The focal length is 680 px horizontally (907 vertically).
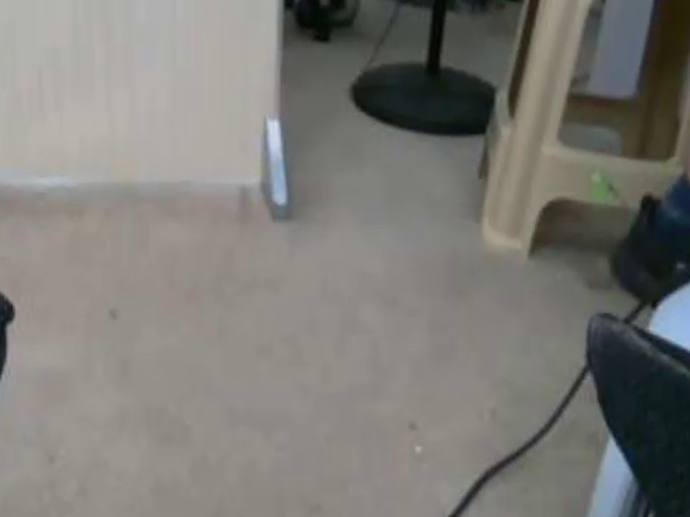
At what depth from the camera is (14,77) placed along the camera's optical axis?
122.6 centimetres

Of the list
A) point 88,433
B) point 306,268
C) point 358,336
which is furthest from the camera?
point 306,268

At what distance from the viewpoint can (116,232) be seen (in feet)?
3.92

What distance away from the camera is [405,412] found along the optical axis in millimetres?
905

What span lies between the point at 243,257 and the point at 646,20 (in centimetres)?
105.8

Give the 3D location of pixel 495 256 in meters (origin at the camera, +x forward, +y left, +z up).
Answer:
(1.293, -0.268, -0.001)

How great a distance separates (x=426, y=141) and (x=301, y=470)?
1.05 m

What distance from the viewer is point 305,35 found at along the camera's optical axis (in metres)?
2.42

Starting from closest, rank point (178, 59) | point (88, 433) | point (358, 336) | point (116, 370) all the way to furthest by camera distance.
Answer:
1. point (88, 433)
2. point (116, 370)
3. point (358, 336)
4. point (178, 59)

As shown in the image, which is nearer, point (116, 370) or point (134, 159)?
point (116, 370)

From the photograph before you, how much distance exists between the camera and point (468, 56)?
2.45m

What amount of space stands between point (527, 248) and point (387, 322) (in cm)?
34.9

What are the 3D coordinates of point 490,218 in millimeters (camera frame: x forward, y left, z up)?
(1344, -269, 52)

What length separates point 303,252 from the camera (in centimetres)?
121.8

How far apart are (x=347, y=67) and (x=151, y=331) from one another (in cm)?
132.5

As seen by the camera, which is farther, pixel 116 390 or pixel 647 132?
pixel 647 132

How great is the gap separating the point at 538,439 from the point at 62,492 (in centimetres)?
57.8

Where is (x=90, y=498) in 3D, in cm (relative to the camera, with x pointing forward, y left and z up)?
(71.3, 28.1, -19.9)

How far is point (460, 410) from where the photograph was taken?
3.038ft

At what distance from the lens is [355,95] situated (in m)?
1.90

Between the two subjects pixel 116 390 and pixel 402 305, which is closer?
pixel 116 390

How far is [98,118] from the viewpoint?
128.9 cm

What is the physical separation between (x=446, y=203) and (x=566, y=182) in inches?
10.61
